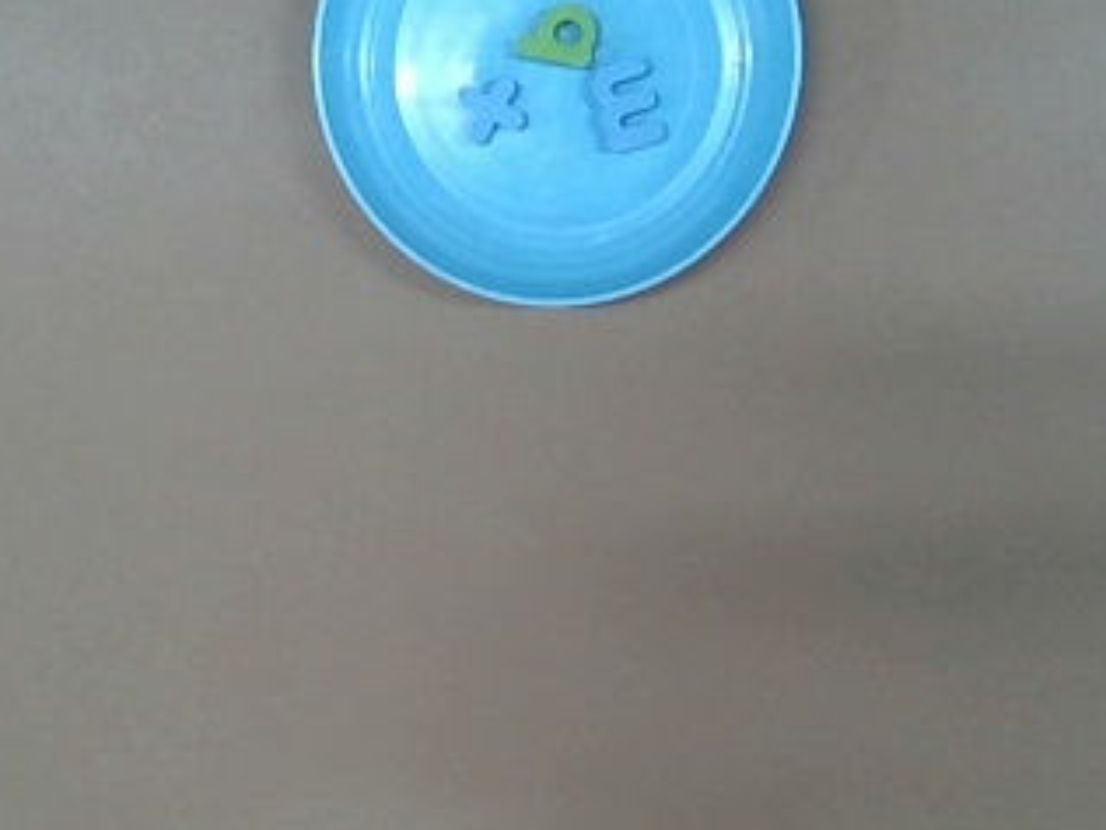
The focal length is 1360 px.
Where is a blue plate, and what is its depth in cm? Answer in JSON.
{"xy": [407, 173], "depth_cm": 57.1}
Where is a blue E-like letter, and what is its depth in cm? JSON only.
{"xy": [631, 110], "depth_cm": 56.7}
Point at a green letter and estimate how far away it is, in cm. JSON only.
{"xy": [568, 36], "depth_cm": 56.4}
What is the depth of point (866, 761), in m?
0.622
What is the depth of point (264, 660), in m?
0.625
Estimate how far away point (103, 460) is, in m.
0.611
